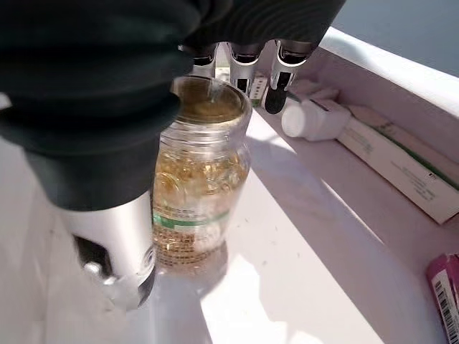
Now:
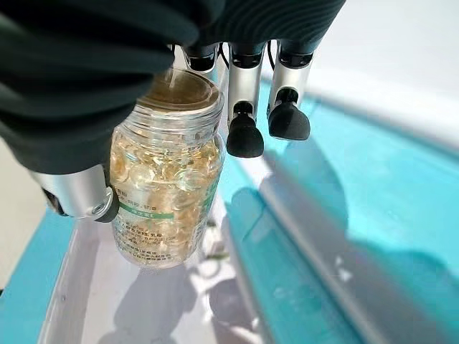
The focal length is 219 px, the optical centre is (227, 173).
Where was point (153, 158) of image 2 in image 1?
moved
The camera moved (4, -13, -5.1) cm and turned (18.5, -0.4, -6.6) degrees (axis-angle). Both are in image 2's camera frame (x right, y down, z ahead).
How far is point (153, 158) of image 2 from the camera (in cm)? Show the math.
In image 1: it moved, so can't triangulate
Depth by eye ≈ 7.8 cm
